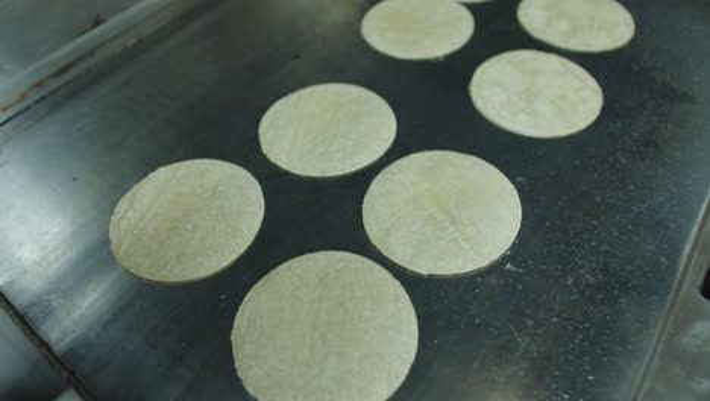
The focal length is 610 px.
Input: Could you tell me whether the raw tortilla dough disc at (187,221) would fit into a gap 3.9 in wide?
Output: nope
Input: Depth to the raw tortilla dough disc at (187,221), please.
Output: approximately 22.3 in
